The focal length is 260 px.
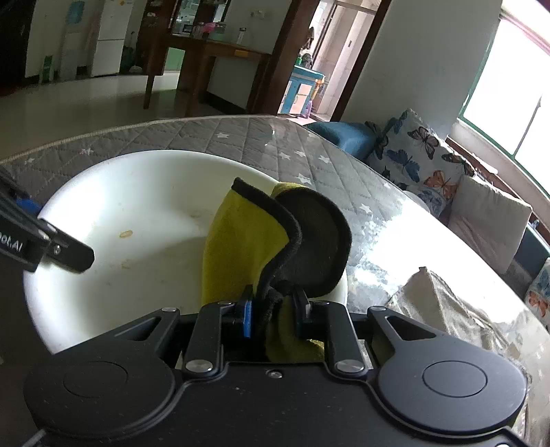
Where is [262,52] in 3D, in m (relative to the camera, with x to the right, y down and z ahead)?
(-0.111, -1.558, 1.899)

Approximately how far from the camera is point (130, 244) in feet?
0.588

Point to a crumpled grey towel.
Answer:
(447, 303)

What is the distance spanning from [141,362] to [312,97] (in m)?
3.704

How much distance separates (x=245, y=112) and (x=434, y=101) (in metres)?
1.704

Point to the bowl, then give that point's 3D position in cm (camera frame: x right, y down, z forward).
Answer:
(137, 213), at (-12.1, -1.3, 20.3)

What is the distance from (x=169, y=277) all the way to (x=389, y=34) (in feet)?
6.709

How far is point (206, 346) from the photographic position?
0.204 feet

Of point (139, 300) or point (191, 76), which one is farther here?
point (191, 76)

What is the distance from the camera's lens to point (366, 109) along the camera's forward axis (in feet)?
5.404

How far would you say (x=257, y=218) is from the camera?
14.2 centimetres

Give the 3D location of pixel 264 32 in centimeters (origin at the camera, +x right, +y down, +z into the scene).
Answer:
(-9.4, -180.5, 187.8)

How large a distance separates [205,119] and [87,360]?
1.519ft

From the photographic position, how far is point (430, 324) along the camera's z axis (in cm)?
21.9

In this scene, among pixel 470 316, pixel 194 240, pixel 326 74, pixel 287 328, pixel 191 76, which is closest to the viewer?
pixel 287 328

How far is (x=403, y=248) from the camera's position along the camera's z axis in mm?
317

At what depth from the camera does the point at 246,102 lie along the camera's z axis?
226.0 cm

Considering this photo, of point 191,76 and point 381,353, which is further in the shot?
point 191,76

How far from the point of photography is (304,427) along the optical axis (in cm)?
3.8
